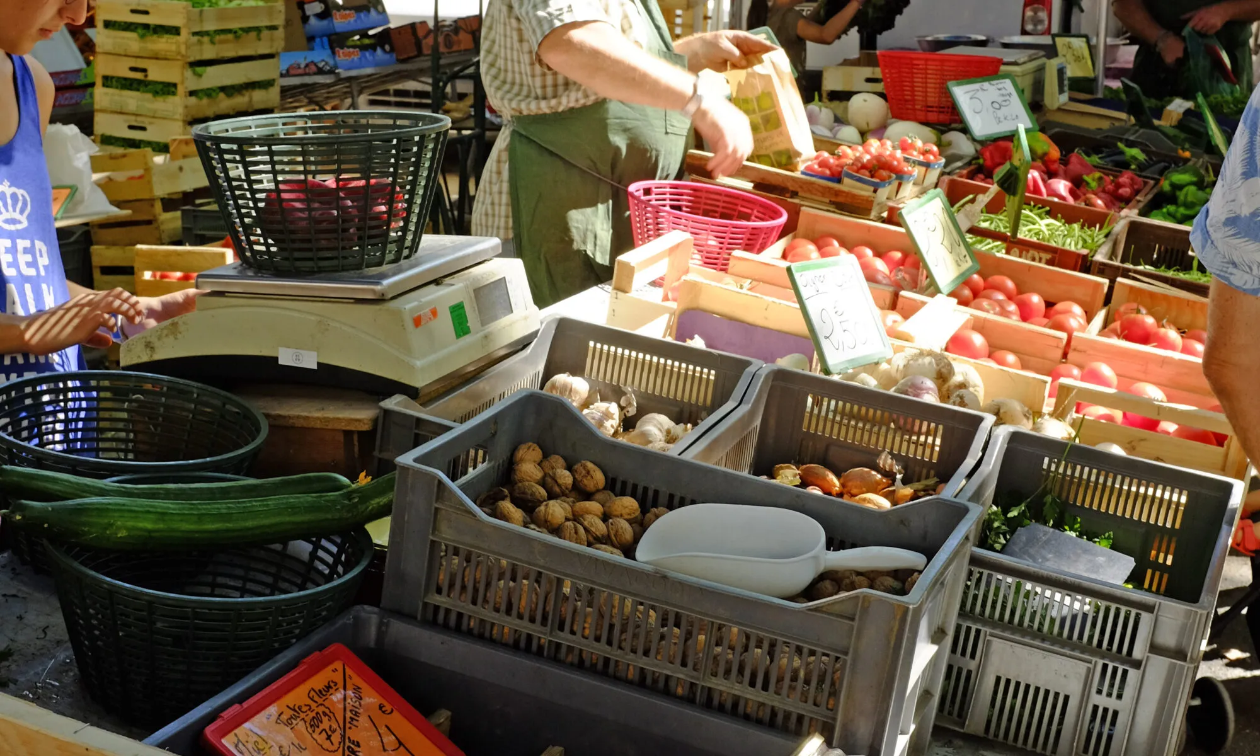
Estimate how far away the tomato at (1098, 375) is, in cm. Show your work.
Endpoints: (1082, 370), (1117, 379)
Physical size: about 9.7 cm
Size in pixels = sqrt((1117 - 1082)^2 + (379 - 370)^2) = 36 px
Focal length: about 1130 px
Depth = focal length * physical size / size in pixels = 1130 * 9.7 / 36 = 304.5 cm
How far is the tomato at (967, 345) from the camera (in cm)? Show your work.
Endpoints: (947, 342), (989, 352)
Physical size: about 12.0 cm
Size in pixels = sqrt((989 - 947)^2 + (352 - 342)^2) = 43 px
Depth = focal length * physical size / size in pixels = 1130 * 12.0 / 43 = 315.3 cm
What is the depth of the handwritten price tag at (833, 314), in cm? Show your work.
Endpoints: (820, 258), (859, 366)
Physical size: about 27.0 cm
Size in pixels = sqrt((859 - 820)^2 + (366 - 258)^2) = 115 px
Depth = focal length * physical size / size in pixels = 1130 * 27.0 / 115 = 265.3 cm
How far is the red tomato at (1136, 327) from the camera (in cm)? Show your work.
Endpoints: (1119, 327), (1158, 327)
Physical size: about 12.0 cm
Size in pixels = 1158 - 1119 = 39 px
Depth = focal length * physical size / size in pixels = 1130 * 12.0 / 39 = 347.7 cm
